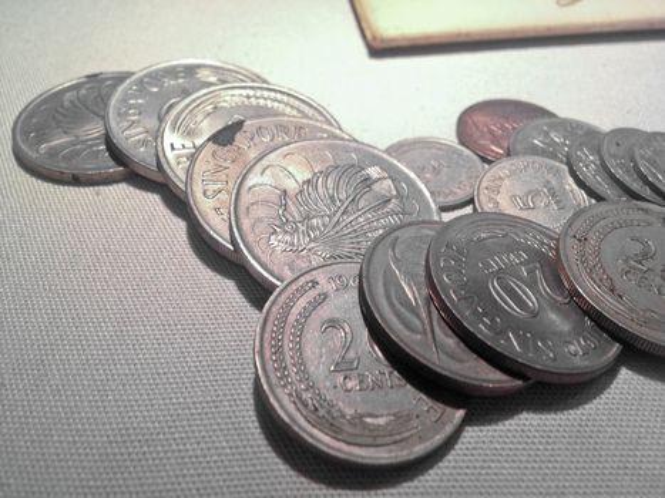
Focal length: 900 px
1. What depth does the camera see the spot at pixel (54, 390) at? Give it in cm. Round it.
~9 centimetres.
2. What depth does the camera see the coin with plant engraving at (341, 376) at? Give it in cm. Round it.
~9 centimetres.
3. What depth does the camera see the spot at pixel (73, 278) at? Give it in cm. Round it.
~11 centimetres.
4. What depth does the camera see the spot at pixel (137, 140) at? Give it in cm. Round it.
~12 centimetres.
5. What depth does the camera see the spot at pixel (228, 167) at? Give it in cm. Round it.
~11 centimetres.
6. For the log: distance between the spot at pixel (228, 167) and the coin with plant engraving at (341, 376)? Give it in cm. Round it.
~3 centimetres.
